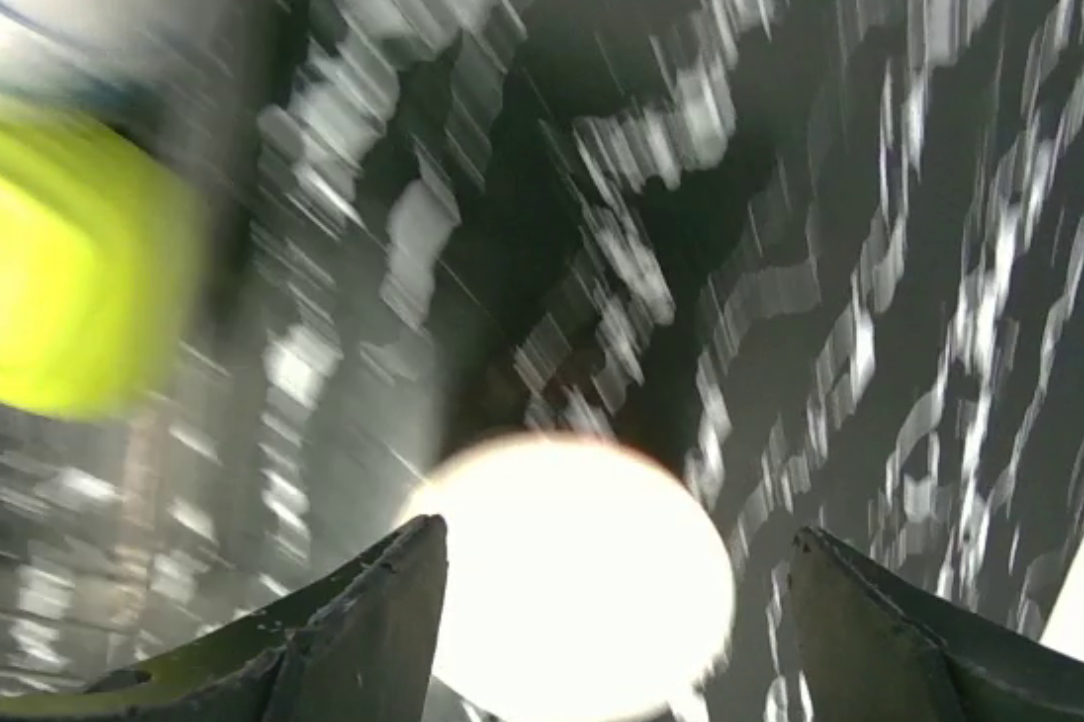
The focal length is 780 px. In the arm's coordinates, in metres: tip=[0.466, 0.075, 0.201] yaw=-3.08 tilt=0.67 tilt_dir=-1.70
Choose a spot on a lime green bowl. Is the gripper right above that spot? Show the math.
Lime green bowl: pixel (88, 224)
Where the gripper would land: (554, 392)
Offset right in the picture ≈ -0.142 m
Offset up in the picture ≈ 0.066 m
Picture right, in the arm's axes = (cos(yaw), sin(yaw)) = (cos(-3.08), sin(-3.08)) = (-0.998, -0.062)
Picture up, in the arm's axes = (-sin(yaw), cos(yaw)) = (0.062, -0.998)
Move = offset right × picture right + offset up × picture up = -0.142 × (-0.998, -0.062) + 0.066 × (0.062, -0.998) = (0.146, -0.057) m
Goal = tip + move = (0.466, 0.075) + (0.146, -0.057) = (0.612, 0.018) m
Length of the move = √(0.146² + (-0.057)²) = 0.157 m
Lined up (within 0.02 m)? 0.157 ≥ 0.02, so no
